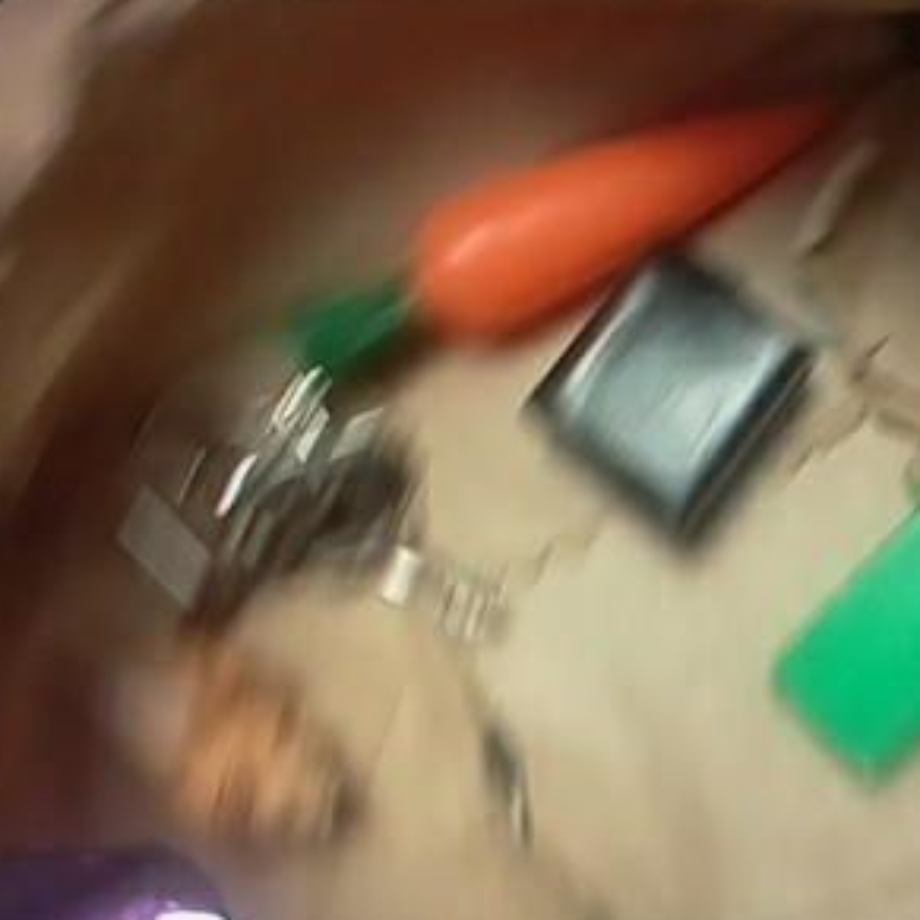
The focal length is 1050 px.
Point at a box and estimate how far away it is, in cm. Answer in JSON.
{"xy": [668, 396], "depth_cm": 21.6}
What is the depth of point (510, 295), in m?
0.229
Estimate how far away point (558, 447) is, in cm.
23.5
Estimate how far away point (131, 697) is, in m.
0.233
